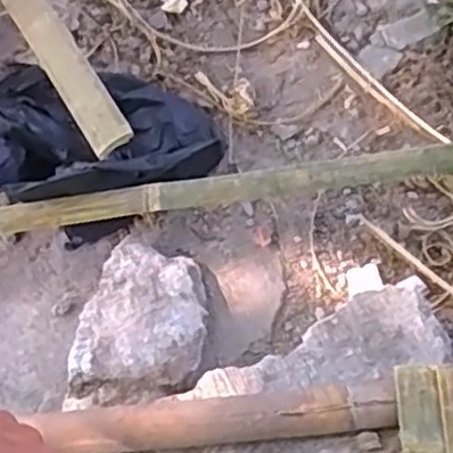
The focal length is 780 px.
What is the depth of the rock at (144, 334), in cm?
66.8
